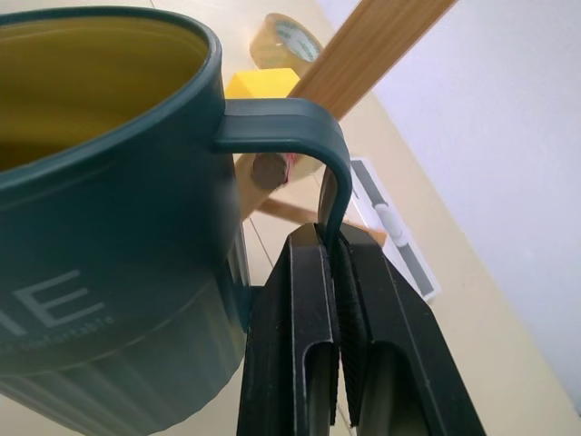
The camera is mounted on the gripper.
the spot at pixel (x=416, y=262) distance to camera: 39.5 cm
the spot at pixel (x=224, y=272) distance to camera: 8.6 cm
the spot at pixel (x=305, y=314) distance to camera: 6.2 cm
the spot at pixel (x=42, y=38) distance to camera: 8.8 cm
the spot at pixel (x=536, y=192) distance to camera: 51.3 cm
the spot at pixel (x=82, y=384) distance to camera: 8.1 cm
